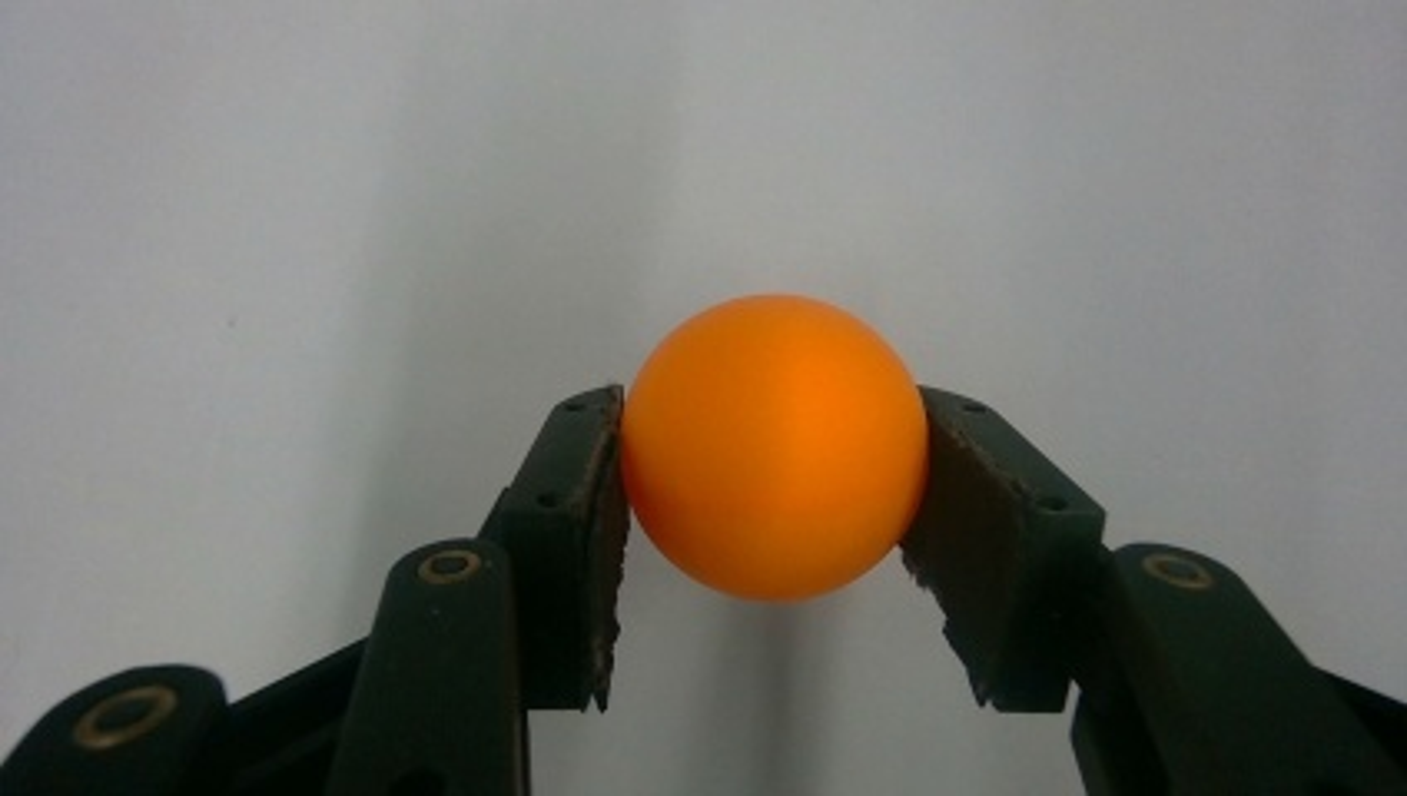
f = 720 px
Question: Please work out how wide the orange ball is. Tell me briefly.
Answer: The orange ball is roughly 3.4 cm across.

Question: The orange ball — depth? Tell me briefly.
Answer: The z-distance from the camera to the orange ball is 7.4 cm.

